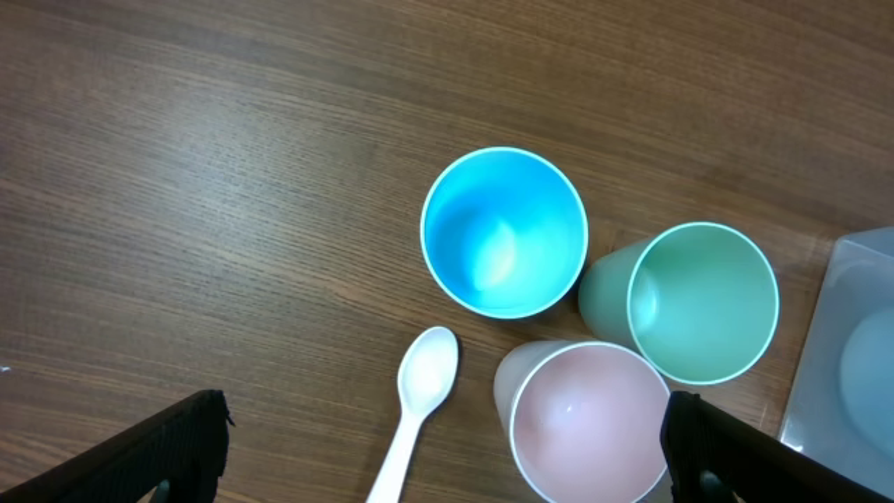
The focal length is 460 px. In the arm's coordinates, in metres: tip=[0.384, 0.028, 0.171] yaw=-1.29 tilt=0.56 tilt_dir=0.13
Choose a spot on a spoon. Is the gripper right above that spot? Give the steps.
Spoon: at (426, 375)
Going straight down, the gripper lands at: (416, 338)
Gap right in the image ~ 0.007 m
Gap up in the image ~ -0.021 m
Image right, in the arm's axes = (cos(yaw), sin(yaw)) = (cos(-1.29), sin(-1.29)) = (0.277, -0.961)
Image up, in the arm's axes = (-sin(yaw), cos(yaw)) = (0.961, 0.277)
Move = gap right * image right + gap up * image up = 0.007 * (0.277, -0.961) + (-0.021) * (0.961, 0.277) = (-0.018, -0.013) m
Goal = tip + move = (0.384, 0.028) + (-0.018, -0.013) = (0.366, 0.015) m
Distance to move = sqrt((-0.018)**2 + (-0.013)**2) = 0.022 m
Lined up (within 0.02 m)? 0.022 >= 0.02, so no
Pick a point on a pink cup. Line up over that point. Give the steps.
Pink cup: at (581, 393)
Going straight down, the gripper lands at: (416, 338)
Gap right in the image ~ 0.093 m
Gap up in the image ~ -0.028 m
Image right, in the arm's axes = (cos(yaw), sin(yaw)) = (cos(-1.29), sin(-1.29)) = (0.277, -0.961)
Image up, in the arm's axes = (-sin(yaw), cos(yaw)) = (0.961, 0.277)
Move = gap right * image right + gap up * image up = 0.093 * (0.277, -0.961) + (-0.028) * (0.961, 0.277) = (-0.001, -0.097) m
Goal = tip + move = (0.384, 0.028) + (-0.001, -0.097) = (0.383, -0.069) m
Distance to move = sqrt((-0.001)**2 + (-0.097)**2) = 0.097 m
Already lined up (within 0.02 m)? 0.097 >= 0.02, so no
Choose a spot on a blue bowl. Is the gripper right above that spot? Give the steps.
Blue bowl: at (504, 217)
Going straight down, the gripper lands at: (416, 338)
Gap right in the image ~ 0.053 m
Gap up in the image ~ 0.074 m
Image right, in the arm's axes = (cos(yaw), sin(yaw)) = (cos(-1.29), sin(-1.29)) = (0.277, -0.961)
Image up, in the arm's axes = (-sin(yaw), cos(yaw)) = (0.961, 0.277)
Move = gap right * image right + gap up * image up = 0.053 * (0.277, -0.961) + 0.074 * (0.961, 0.277) = (0.086, -0.030) m
Goal = tip + move = (0.384, 0.028) + (0.086, -0.030) = (0.470, -0.002) m
Distance to move = sqrt(0.086**2 + (-0.030)**2) = 0.091 m
Lined up (within 0.02 m)? 0.091 >= 0.02, so no
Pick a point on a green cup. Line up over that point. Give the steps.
Green cup: at (680, 292)
Going straight down, the gripper lands at: (416, 338)
Gap right in the image ~ 0.159 m
Gap up in the image ~ 0.029 m
Image right, in the arm's axes = (cos(yaw), sin(yaw)) = (cos(-1.29), sin(-1.29)) = (0.277, -0.961)
Image up, in the arm's axes = (-sin(yaw), cos(yaw)) = (0.961, 0.277)
Move = gap right * image right + gap up * image up = 0.159 * (0.277, -0.961) + 0.029 * (0.961, 0.277) = (0.072, -0.145) m
Goal = tip + move = (0.384, 0.028) + (0.072, -0.145) = (0.456, -0.117) m
Distance to move = sqrt(0.072**2 + (-0.145)**2) = 0.162 m
Already lined up (within 0.02 m)? 0.162 >= 0.02, so no
